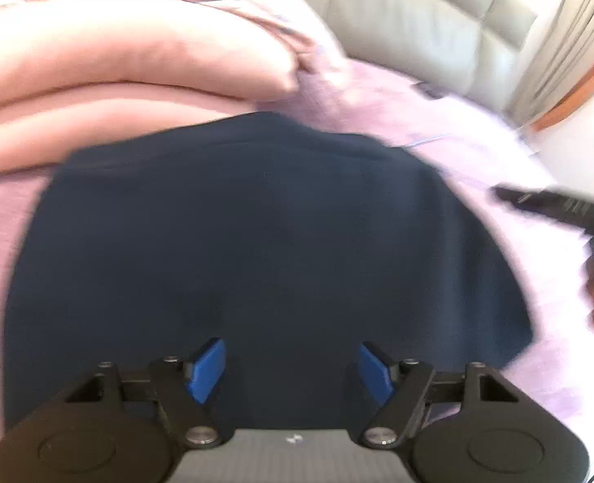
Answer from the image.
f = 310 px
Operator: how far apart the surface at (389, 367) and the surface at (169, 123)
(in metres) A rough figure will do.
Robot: 0.34 metres.
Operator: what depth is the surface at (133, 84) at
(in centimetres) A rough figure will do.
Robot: 30 centimetres.
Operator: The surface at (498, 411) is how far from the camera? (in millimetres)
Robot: 56 millimetres.
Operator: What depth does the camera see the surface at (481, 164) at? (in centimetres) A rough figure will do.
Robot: 62 centimetres.
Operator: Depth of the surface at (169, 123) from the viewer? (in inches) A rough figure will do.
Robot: 13 inches.
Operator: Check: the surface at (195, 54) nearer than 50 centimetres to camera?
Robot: Yes.
